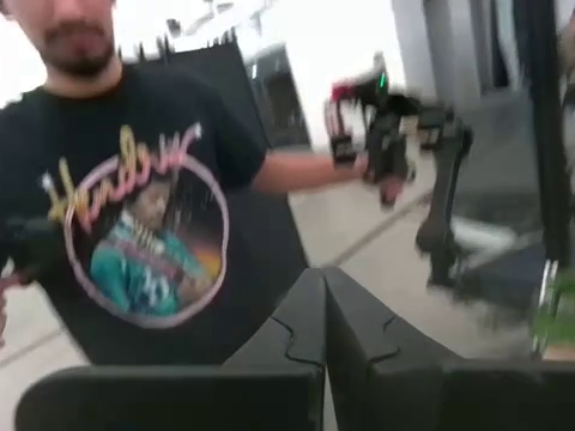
From where this photo was taken, how far away is the surface at column 285, row 280? -> approx. 2.44 m
Which would the camera see as farther away: the surface at column 434, row 53 or the surface at column 181, row 117? -> the surface at column 434, row 53
More than 1.2 m between the camera and the surface at column 365, row 272? -> yes
